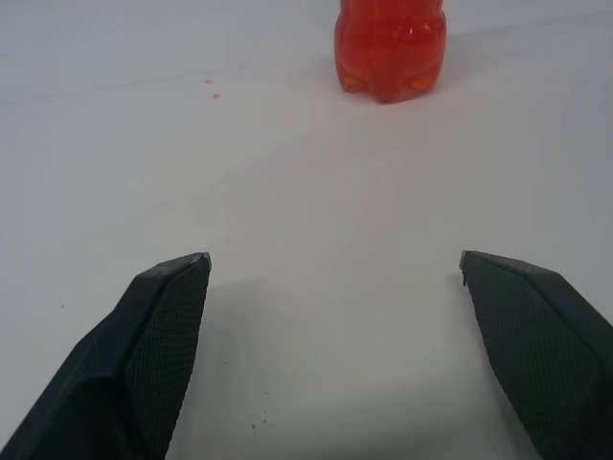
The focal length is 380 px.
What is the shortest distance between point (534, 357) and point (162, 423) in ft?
0.234

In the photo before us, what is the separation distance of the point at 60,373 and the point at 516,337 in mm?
85

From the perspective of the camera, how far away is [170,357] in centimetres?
7.3

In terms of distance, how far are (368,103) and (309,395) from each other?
6.56 inches

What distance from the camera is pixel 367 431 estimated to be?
95 mm

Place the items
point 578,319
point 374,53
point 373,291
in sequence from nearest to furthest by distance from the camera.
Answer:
1. point 578,319
2. point 373,291
3. point 374,53

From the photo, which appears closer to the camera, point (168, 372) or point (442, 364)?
point (168, 372)

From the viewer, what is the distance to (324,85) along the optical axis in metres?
0.230

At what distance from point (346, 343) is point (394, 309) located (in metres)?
0.019

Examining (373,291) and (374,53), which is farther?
(374,53)

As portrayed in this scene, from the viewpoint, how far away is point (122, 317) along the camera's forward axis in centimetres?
6.6

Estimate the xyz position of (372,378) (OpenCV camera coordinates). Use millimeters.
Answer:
(18, 40, 103)

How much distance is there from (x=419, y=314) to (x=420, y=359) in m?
0.014

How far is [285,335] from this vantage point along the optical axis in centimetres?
11.3

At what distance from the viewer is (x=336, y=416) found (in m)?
0.097

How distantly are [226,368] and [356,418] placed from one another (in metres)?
0.038

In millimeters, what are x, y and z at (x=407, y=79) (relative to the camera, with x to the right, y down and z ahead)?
(53, -80, 197)

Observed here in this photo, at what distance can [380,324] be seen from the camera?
0.372 ft

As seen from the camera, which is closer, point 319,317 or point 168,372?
point 168,372

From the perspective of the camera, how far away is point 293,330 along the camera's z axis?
0.373 feet

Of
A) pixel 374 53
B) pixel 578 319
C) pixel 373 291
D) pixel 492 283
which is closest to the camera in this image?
pixel 578 319

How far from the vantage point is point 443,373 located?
0.329ft

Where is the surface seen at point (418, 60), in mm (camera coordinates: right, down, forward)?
(57, -87, 191)
